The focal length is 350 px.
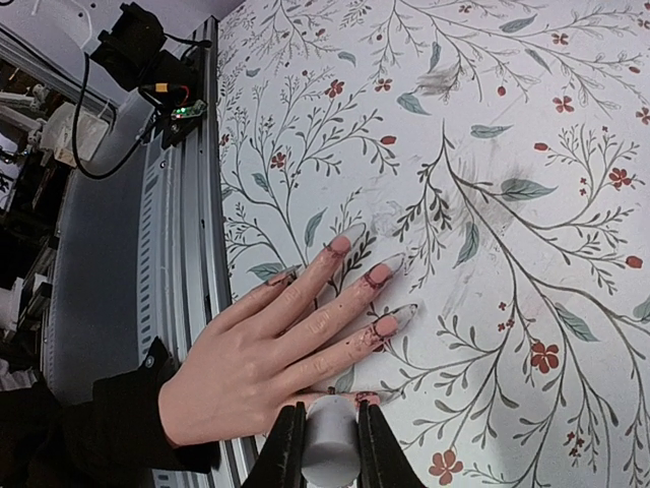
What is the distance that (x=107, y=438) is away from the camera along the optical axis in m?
0.204

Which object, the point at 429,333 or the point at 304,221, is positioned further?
the point at 304,221

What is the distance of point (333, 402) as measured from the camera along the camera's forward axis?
0.301 ft

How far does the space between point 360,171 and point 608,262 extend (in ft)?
0.535

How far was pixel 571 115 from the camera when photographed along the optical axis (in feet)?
0.528

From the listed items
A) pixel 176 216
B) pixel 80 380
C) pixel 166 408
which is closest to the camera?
pixel 166 408

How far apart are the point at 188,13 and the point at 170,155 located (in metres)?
0.346

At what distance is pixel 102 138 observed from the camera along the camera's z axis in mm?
619

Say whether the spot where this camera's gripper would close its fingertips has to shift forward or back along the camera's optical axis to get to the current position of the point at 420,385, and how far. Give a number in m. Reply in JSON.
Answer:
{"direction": "forward", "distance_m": 0.071}

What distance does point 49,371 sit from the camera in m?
0.452

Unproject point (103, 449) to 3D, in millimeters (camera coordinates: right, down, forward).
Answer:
(-181, 169, 205)

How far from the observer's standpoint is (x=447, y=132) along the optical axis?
0.667ft

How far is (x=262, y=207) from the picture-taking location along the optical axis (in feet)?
0.879

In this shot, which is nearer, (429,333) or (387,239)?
(429,333)

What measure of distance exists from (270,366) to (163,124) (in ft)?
1.294

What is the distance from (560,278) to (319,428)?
13.8 centimetres

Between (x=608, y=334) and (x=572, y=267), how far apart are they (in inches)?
1.53

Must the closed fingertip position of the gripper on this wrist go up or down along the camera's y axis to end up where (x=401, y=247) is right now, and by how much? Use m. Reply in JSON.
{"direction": "up", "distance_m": 0.049}

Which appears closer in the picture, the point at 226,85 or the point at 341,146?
the point at 341,146

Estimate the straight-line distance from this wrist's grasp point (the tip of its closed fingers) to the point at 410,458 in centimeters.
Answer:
9.5

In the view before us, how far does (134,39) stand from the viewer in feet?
1.023

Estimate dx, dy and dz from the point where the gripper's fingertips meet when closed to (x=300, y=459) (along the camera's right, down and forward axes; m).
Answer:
(-0.007, -0.004, -0.026)

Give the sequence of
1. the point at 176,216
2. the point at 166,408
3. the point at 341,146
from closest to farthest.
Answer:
the point at 166,408
the point at 341,146
the point at 176,216

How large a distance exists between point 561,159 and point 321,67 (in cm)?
22.0

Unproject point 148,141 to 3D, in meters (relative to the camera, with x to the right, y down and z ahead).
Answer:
(-0.259, -0.146, 0.447)

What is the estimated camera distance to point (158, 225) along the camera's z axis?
1.136 feet

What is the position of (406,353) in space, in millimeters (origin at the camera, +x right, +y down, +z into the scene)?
(43, 59, 175)
